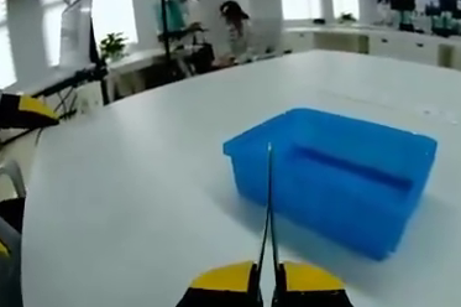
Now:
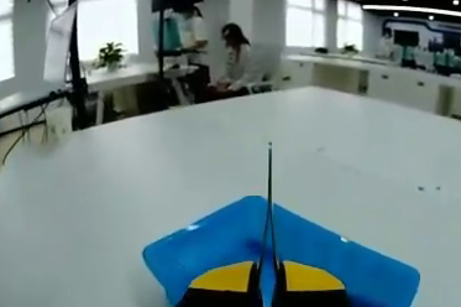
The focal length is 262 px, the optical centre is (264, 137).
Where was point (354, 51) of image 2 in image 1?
[351, 20]
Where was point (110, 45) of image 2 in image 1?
[111, 35]
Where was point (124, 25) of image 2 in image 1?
[121, 15]
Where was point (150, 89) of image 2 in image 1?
[155, 74]
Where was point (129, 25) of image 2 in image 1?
[126, 15]
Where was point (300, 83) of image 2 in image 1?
[304, 49]
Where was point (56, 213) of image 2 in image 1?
[108, 162]
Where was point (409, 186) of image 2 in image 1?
[416, 112]
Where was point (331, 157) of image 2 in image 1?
[347, 96]
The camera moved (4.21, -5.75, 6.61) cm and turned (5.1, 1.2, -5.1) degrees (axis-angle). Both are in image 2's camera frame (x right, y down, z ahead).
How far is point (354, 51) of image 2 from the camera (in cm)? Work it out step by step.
Same point in image 1: (351, 20)
Lens distortion: too large to triangulate
Depth by eye ≈ 529.1 cm
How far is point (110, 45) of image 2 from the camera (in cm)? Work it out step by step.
Same point in image 1: (111, 35)
Lens distortion: too large to triangulate
Depth by eye ≈ 260.1 cm
